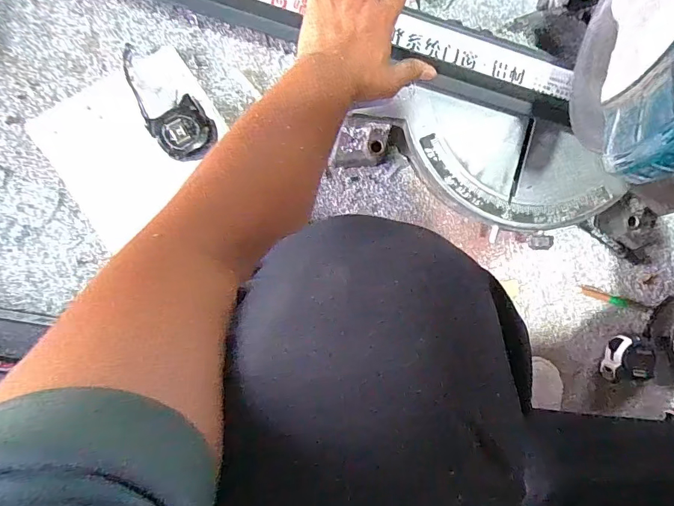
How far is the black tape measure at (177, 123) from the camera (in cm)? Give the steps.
Opposite edges: (167, 110), (203, 155)
True size ≈ 7.4 cm
Size in pixels = √((203 − 167)² + (155 − 110)²) = 58 px
Focal length ≈ 420 px
Distance = focal length × true size / size in pixels = 420 × 7.4 / 58 = 53.6 cm
